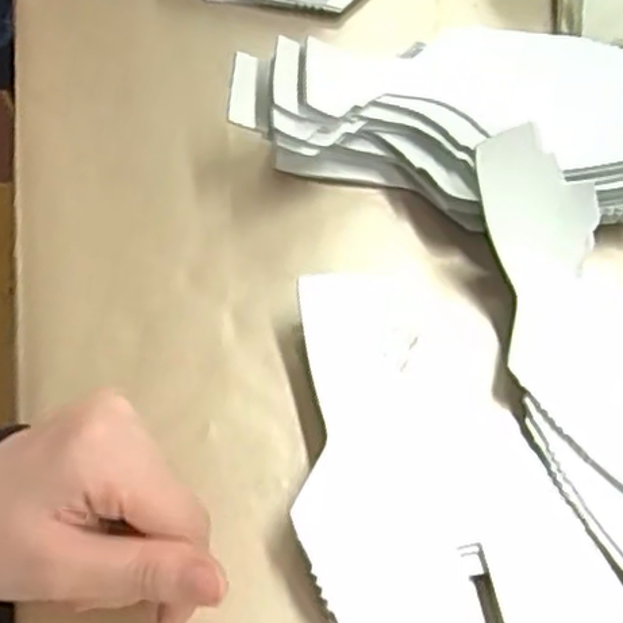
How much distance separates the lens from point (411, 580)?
33.4cm

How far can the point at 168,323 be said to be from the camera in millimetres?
395

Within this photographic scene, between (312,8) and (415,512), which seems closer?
(415,512)

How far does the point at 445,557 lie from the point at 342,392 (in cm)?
7.5

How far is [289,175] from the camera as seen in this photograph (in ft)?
1.423

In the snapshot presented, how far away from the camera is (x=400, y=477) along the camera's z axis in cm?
35.6

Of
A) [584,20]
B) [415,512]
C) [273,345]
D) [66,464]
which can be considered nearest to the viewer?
[66,464]

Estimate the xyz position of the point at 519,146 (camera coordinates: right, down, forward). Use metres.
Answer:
(0.092, -0.073, 0.376)

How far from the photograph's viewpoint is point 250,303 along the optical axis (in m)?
0.401

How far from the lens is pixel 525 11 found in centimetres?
50.0

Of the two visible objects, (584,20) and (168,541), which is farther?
(584,20)

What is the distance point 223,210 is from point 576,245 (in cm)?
16.9

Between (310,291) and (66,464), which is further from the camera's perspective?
(310,291)

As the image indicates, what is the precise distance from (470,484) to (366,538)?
51 millimetres

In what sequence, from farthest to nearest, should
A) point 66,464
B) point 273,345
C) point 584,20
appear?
point 584,20 > point 273,345 > point 66,464

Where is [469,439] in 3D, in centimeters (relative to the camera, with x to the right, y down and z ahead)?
(6.7, 5.4, 37.3)

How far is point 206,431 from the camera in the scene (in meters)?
0.368

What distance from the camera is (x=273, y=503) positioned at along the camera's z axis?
35.9 cm

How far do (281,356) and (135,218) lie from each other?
100mm

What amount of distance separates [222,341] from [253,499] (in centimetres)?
7.2

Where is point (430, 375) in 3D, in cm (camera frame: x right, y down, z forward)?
(5.3, 2.8, 38.8)

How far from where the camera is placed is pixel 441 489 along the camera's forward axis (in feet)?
1.170

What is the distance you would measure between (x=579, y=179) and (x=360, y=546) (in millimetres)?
190
